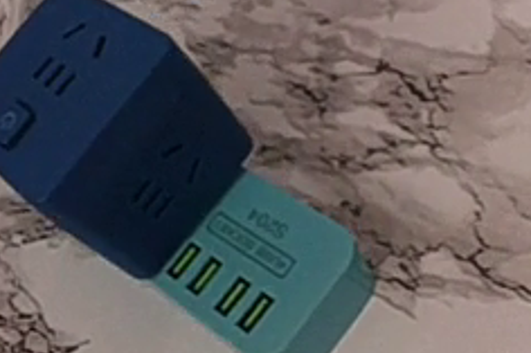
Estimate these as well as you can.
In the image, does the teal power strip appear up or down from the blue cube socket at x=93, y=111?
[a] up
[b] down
b
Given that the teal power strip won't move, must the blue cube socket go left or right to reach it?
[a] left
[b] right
b
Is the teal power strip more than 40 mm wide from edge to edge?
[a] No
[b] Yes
b
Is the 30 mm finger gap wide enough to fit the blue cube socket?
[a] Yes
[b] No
b
